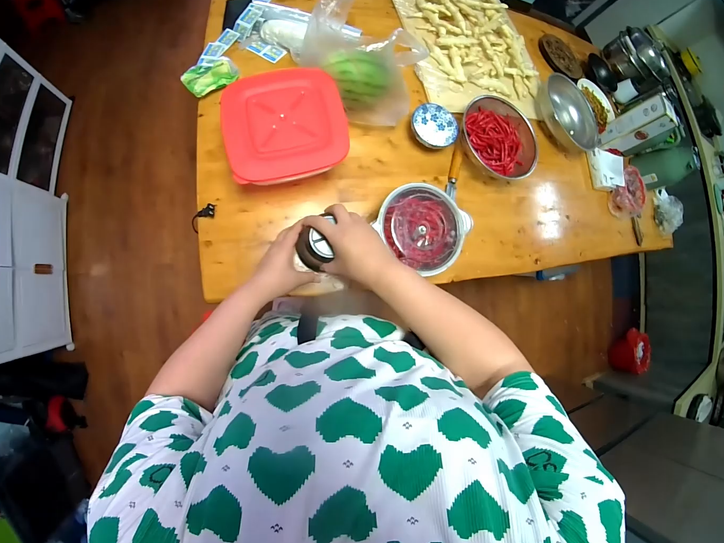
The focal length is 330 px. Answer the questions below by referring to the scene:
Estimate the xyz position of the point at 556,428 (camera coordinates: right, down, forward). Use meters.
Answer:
(0.191, 0.151, 0.250)

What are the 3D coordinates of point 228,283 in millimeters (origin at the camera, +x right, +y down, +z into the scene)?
(-274, 25, 633)

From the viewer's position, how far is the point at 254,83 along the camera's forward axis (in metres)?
0.516

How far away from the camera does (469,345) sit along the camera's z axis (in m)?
0.387

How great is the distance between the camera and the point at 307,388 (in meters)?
0.269

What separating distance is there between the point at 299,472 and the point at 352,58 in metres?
0.638

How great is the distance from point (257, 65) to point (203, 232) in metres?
0.432

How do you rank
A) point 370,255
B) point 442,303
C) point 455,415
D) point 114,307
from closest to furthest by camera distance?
point 455,415 < point 442,303 < point 370,255 < point 114,307

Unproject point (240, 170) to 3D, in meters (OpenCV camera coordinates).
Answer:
(-0.210, -0.176, 0.524)

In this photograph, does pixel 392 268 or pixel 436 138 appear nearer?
pixel 392 268

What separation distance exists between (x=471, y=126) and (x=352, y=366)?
0.672m

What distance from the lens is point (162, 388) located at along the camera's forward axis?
1.089ft

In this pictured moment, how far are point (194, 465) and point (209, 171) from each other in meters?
0.602

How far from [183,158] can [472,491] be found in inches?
59.54

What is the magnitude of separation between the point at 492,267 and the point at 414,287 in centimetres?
38.9

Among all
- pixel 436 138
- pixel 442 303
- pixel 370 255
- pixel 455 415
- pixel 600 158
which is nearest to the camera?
pixel 455 415

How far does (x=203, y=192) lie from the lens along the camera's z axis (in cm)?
62.8

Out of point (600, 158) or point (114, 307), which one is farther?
point (114, 307)

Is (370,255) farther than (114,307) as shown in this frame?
No

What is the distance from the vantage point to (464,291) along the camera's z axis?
1640 millimetres

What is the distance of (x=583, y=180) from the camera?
32.75 inches

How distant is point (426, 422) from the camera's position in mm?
237

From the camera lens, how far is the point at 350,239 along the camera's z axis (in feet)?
1.614
